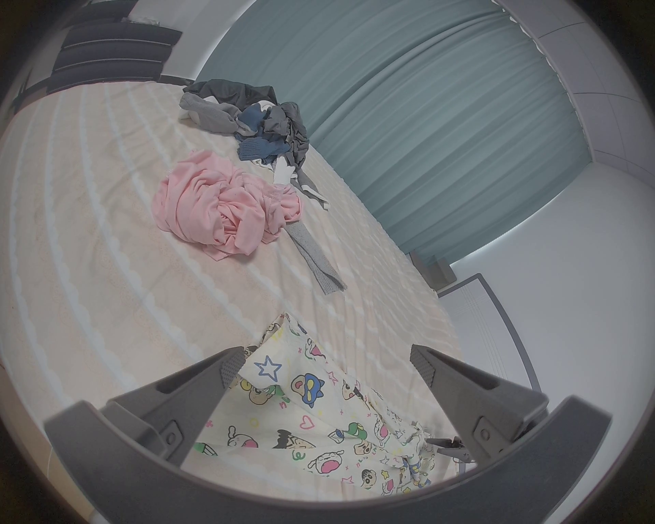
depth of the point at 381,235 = 1.06 m
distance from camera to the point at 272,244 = 0.34 m
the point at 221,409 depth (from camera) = 0.14 m
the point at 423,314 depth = 0.81 m
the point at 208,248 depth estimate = 0.24 m
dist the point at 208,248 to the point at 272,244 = 0.13 m
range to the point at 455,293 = 1.29 m
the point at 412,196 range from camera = 1.31 m
